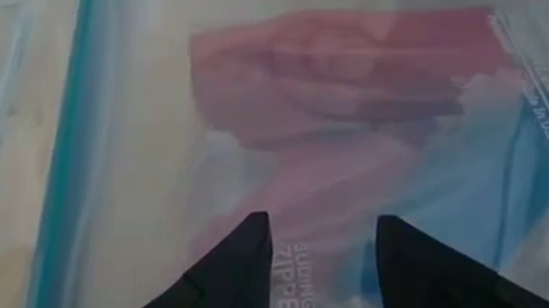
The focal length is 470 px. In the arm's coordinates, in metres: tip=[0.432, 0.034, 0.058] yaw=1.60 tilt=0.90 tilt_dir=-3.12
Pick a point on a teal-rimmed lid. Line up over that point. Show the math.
Teal-rimmed lid: pixel (84, 112)
Going straight down, the gripper lands at: (310, 302)
Gap right in the picture ≈ -0.092 m
Gap up in the picture ≈ 0.077 m
Picture right, in the arm's axes = (cos(yaw), sin(yaw)) = (cos(1.60), sin(1.60)) = (-0.029, 1.000)
Picture up, in the arm's axes = (-sin(yaw), cos(yaw)) = (-1.000, -0.029)
Move = gap right × picture right + gap up × picture up = -0.092 × (-0.029, 1.000) + 0.077 × (-1.000, -0.029) = (-0.074, -0.094) m
New position = tip + move = (0.432, 0.034) + (-0.074, -0.094) = (0.358, -0.060) m
Distance to move = √((-0.074)² + (-0.094)²) = 0.120 m
Lined up already (within 0.02 m)? 0.120 ≥ 0.02, so no
